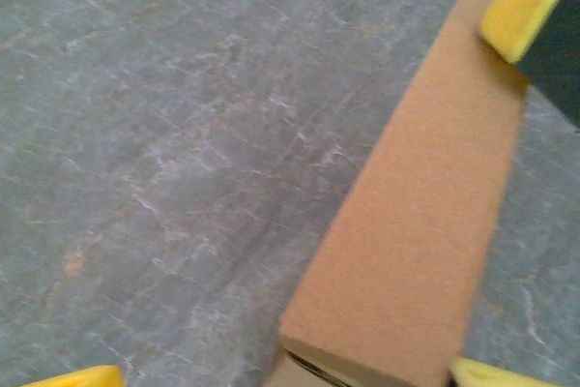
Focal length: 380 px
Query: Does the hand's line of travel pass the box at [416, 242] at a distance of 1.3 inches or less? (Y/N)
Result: N
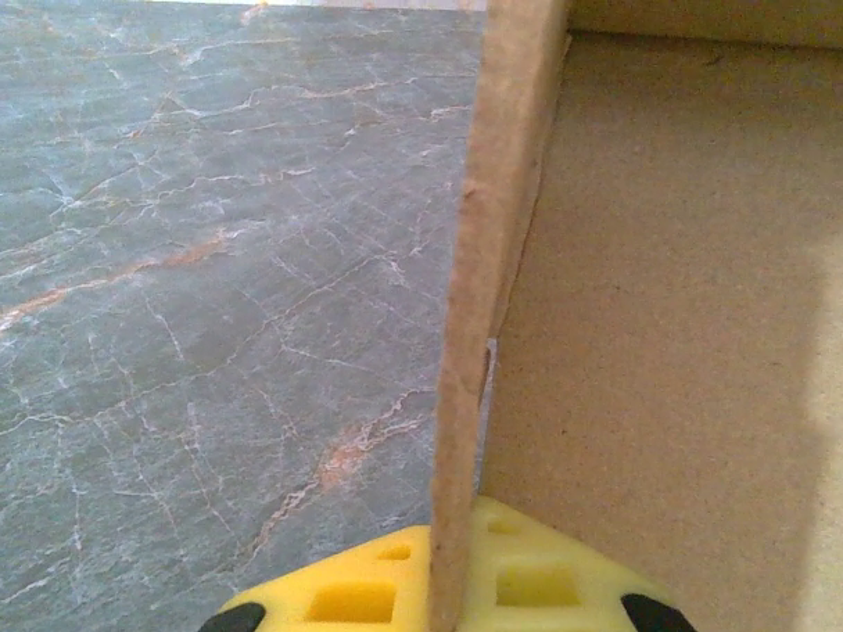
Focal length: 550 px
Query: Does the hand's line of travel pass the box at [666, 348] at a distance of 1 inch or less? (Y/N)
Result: N
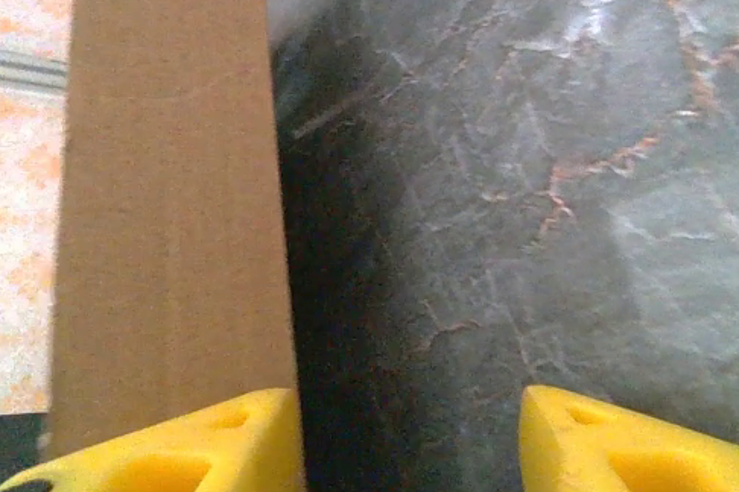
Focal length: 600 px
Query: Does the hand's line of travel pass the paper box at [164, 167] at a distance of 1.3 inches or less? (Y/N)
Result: N
